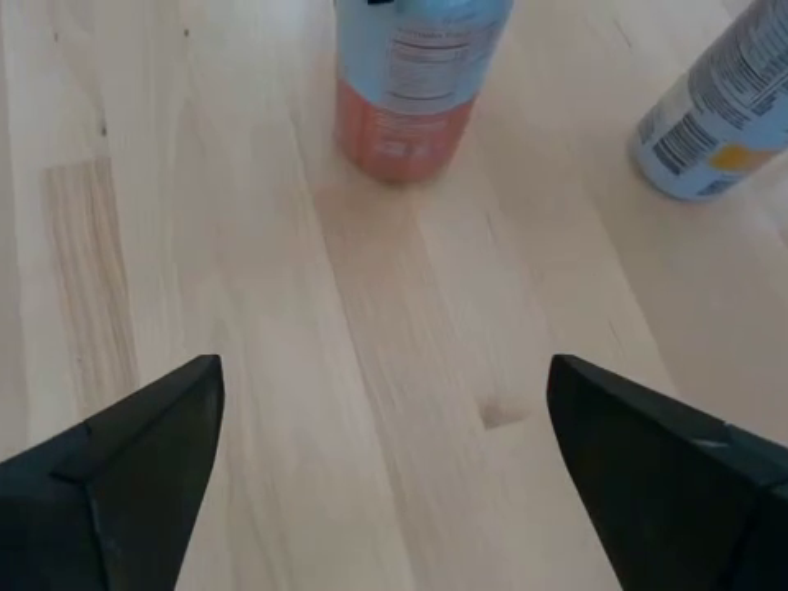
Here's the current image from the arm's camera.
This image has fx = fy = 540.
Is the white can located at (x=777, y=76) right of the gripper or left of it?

right

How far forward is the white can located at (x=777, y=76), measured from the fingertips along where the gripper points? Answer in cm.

12.6

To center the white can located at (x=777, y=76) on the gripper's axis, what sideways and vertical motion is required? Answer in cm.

right 15.9, then up 6.2

